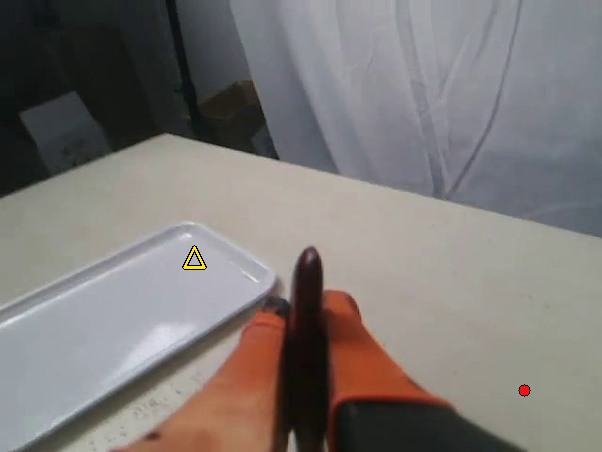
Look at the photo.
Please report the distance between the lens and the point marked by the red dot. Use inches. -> 11.9 in
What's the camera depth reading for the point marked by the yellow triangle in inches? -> 20.1 in
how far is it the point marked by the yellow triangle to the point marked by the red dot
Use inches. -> 13.4 in
